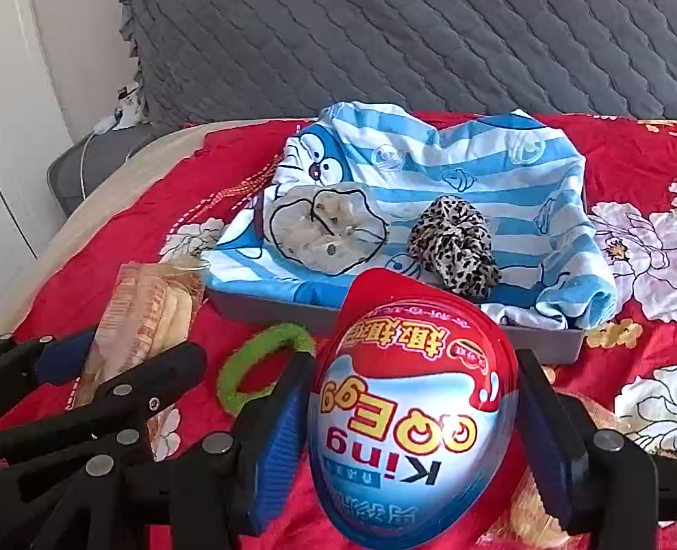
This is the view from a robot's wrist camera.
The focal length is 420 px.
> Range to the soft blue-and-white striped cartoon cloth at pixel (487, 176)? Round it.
Around 39 cm.
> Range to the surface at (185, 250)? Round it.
Around 44 cm.
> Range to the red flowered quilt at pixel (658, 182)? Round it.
Around 34 cm.
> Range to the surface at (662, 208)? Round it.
Around 31 cm.
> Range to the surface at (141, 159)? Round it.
Around 72 cm.
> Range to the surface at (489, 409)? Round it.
Around 9 cm.
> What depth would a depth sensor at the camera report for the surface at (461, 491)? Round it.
Around 8 cm.
